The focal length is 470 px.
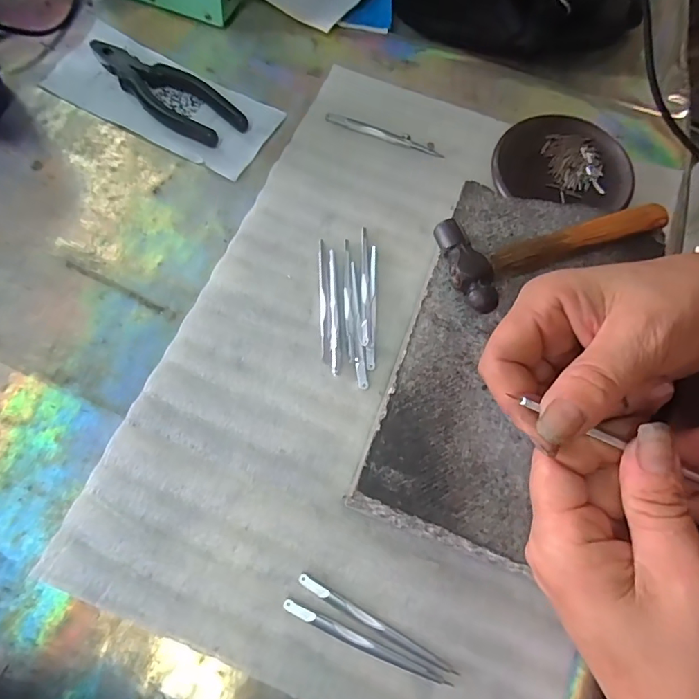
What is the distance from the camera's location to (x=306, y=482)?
315 mm

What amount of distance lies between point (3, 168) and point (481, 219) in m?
0.396

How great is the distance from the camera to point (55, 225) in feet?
1.249

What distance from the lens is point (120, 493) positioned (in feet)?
1.007

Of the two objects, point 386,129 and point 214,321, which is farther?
point 386,129

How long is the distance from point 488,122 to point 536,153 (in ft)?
0.171

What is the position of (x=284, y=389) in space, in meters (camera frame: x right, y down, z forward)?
(-0.046, 0.028, 0.335)

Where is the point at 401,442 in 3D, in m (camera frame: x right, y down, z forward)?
(0.030, 0.054, 0.272)

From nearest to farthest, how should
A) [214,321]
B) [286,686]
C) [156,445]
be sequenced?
1. [286,686]
2. [156,445]
3. [214,321]

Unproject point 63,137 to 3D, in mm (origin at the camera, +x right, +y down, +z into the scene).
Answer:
(-251, -186, 415)

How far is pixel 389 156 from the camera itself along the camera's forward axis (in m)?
0.411

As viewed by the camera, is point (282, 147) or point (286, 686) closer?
point (286, 686)

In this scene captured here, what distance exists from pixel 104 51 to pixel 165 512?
0.414m

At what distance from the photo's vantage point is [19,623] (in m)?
0.284

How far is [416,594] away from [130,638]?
175 mm

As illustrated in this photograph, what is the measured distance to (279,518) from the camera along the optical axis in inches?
12.06

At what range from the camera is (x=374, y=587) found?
29.6 cm

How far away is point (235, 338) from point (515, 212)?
0.218 m

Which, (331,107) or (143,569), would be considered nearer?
(143,569)

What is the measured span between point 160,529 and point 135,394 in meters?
0.095

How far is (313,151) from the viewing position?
402mm

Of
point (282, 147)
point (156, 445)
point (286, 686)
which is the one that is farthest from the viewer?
point (282, 147)

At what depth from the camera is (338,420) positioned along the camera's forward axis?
33.1cm
